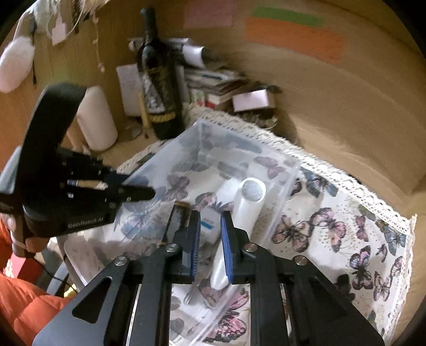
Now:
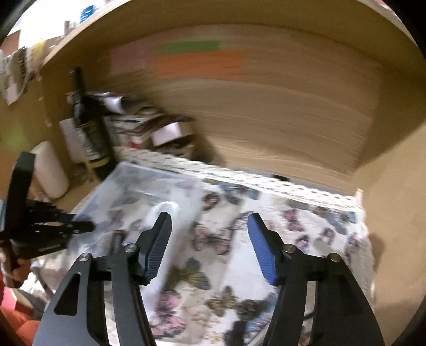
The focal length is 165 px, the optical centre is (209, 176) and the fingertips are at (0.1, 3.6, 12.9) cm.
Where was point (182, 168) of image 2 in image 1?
[264, 143]
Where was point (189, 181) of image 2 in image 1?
[270, 158]
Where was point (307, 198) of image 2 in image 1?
[375, 208]
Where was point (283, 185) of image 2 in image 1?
[359, 188]
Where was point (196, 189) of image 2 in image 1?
[277, 170]
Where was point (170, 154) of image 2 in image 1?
[252, 123]
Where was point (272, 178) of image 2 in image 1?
[351, 177]
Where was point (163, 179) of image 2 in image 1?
[240, 150]
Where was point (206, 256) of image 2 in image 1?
[283, 250]
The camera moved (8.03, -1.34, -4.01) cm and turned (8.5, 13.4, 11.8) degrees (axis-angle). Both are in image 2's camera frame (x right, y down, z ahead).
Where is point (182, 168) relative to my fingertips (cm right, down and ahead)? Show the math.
Match in image 1: (264, 143)
Lens distortion: too large to triangulate
Depth ≈ 35.7 cm
Right of the camera = (x − centre x) × depth / focal length = (182 − 209) × 35.7 / 165 = -5.8 cm
Down from the camera = (y − centre y) × depth / focal length = (168 − 176) × 35.7 / 165 = -1.7 cm
Offset = (right, down, depth) − fingertips = (-5.8, -1.7, 35.7) − (0.1, 3.6, 12.9) = (-5.9, -5.3, 22.8) cm
Between the fingers? no
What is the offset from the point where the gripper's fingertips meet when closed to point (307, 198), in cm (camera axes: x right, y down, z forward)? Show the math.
Match in image 1: (375, 208)
Lens distortion: too large to triangulate
Depth ≈ 30.0 cm
Right of the camera ≈ 20.8 cm
Down from the camera ≈ 4.6 cm
Offset = (right, down, depth) − fingertips = (20.8, 4.6, 30.0) − (0.1, 3.6, 12.9) = (20.7, 1.0, 17.1) cm
Between the fingers? no
